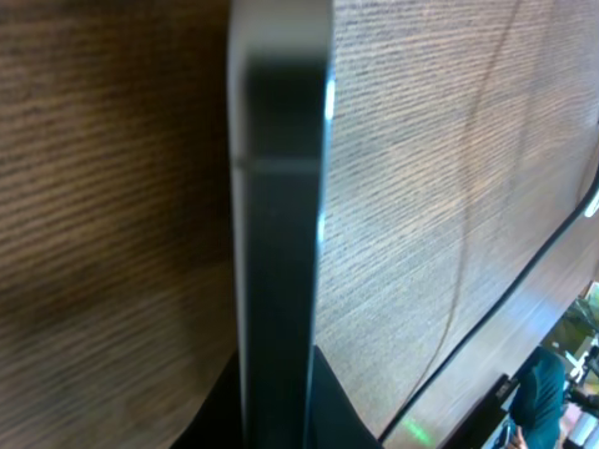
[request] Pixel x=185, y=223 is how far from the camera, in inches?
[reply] approx. 3.8in
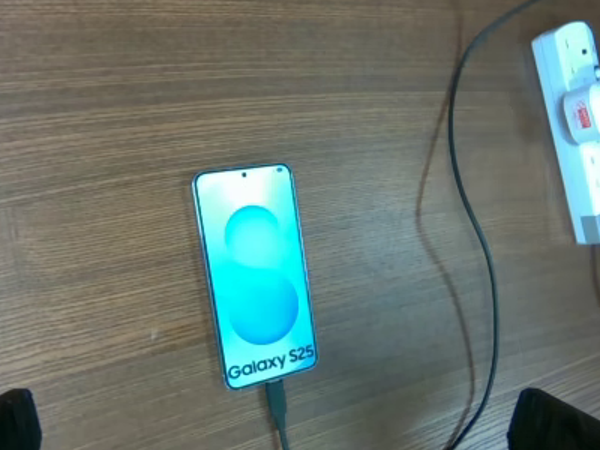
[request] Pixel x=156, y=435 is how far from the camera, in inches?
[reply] approx. 11.9in
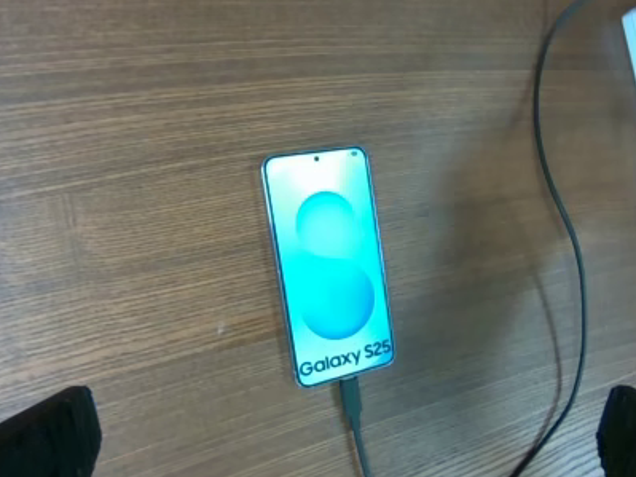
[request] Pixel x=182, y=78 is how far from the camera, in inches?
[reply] approx. 12.0in
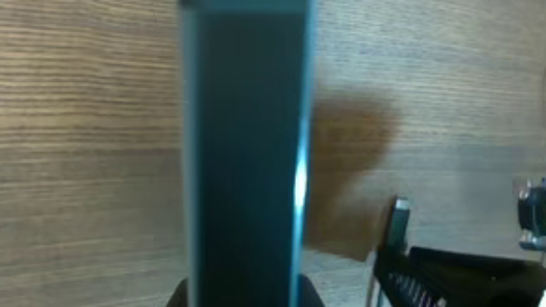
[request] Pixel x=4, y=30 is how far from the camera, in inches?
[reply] approx. 9.2in
